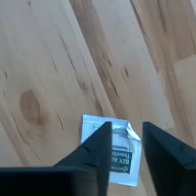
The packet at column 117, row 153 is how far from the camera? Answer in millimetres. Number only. 146
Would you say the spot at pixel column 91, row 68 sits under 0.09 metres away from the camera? no
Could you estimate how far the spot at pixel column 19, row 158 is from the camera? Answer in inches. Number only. 6.3
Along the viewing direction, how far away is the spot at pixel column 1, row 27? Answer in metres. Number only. 0.147
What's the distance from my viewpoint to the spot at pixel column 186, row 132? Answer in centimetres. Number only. 13.7
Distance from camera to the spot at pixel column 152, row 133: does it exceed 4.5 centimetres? yes
